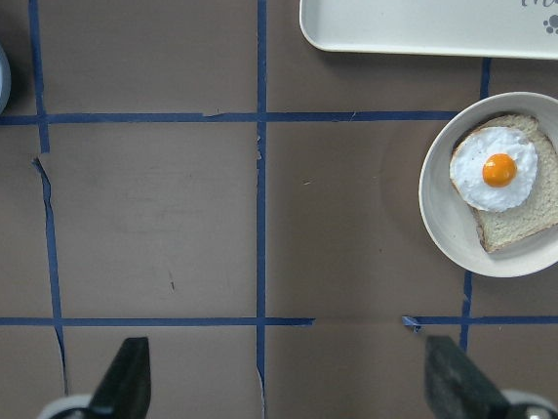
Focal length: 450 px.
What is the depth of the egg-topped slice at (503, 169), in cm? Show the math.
Real size ≈ 9.0 cm
Opposite edges: (450, 169), (536, 169)
Size in the image = 536 - 450 = 86 px
Depth = focal length × real size / size in the image = 450 × 9.0 / 86 = 47.1 cm
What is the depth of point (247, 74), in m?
0.483
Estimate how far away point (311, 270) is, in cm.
52.1
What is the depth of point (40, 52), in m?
0.480
